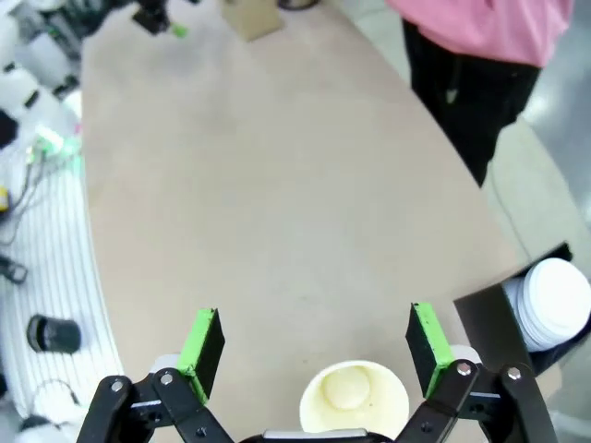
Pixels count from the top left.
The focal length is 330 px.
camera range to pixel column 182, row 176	51.7 centimeters
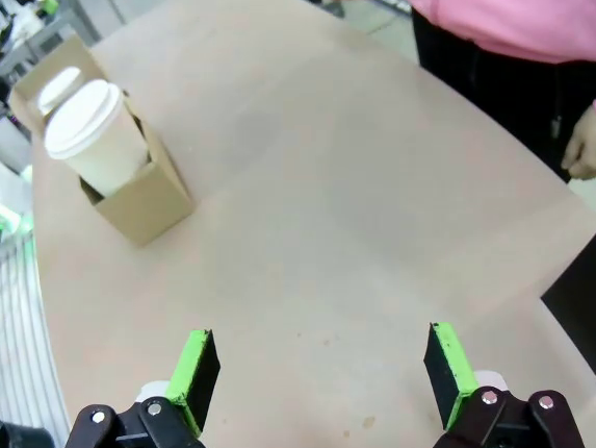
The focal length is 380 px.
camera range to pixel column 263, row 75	53.5 centimeters
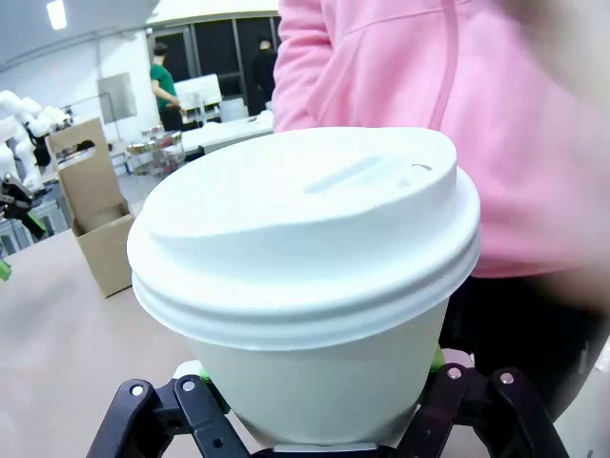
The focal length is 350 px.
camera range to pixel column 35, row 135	162.3 centimeters
